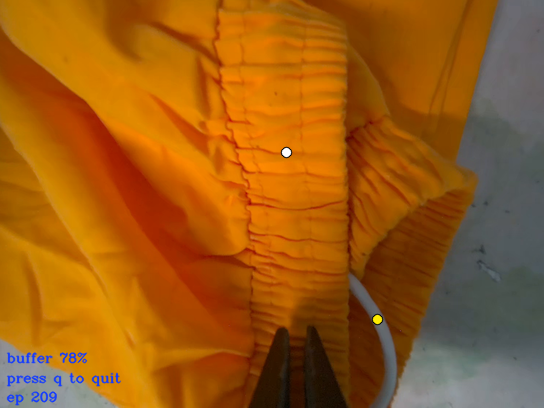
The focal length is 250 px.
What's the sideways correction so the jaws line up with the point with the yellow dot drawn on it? Right by 3.3 cm.
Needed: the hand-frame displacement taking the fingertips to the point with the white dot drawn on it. Left by 0.0 cm, then up by 6.2 cm, then forward by 2.1 cm.
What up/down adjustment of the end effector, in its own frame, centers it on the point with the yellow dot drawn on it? Up by 0.7 cm.
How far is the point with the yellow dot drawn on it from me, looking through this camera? 9.3 cm.
